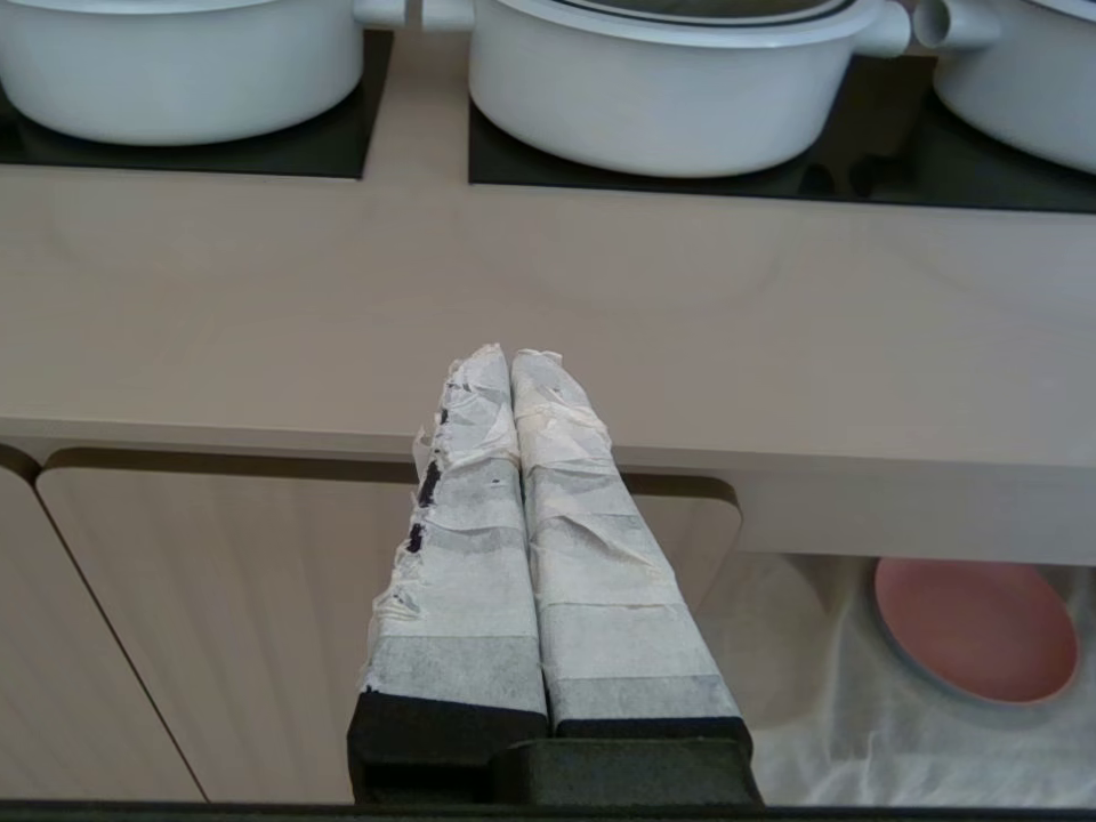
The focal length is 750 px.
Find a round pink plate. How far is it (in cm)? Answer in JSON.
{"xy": [973, 628], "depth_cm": 78.4}
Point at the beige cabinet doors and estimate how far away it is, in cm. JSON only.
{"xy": [228, 617], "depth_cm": 50.9}
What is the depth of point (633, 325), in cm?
45.8
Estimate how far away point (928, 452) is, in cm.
39.3
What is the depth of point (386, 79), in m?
0.707
